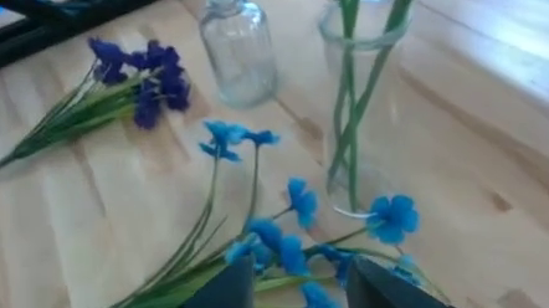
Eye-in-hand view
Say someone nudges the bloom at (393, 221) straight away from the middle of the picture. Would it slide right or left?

Right

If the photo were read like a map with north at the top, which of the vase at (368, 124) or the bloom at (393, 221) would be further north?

The vase

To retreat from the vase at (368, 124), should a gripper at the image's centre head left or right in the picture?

Left

